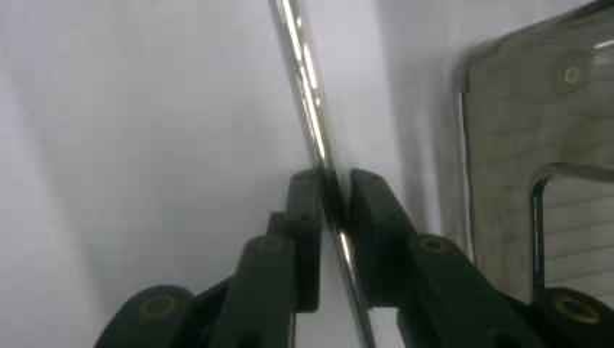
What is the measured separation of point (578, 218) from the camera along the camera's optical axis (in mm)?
117

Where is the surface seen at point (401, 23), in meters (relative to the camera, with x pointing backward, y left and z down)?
(-0.100, -0.030, -0.048)

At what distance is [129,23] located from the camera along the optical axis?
9.3 cm

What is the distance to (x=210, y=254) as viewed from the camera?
0.110 metres

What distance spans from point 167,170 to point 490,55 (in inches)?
4.21

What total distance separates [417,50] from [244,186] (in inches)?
2.86

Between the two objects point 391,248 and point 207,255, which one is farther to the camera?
point 207,255

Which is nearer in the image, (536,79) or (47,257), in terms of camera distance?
(536,79)

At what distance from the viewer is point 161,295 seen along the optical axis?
0.055 meters

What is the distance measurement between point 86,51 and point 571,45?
12.5 centimetres

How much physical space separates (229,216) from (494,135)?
0.284 feet

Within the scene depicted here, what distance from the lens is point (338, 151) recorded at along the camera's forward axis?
10.6 centimetres

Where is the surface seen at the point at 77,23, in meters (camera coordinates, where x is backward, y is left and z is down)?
(-0.092, 0.068, -0.044)

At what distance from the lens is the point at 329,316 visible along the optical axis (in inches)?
4.62

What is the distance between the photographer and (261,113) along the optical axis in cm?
10.2

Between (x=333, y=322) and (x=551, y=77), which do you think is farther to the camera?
(x=333, y=322)

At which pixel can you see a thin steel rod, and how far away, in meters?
(312, 115), 0.103 meters

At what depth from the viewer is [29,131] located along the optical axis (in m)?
0.097
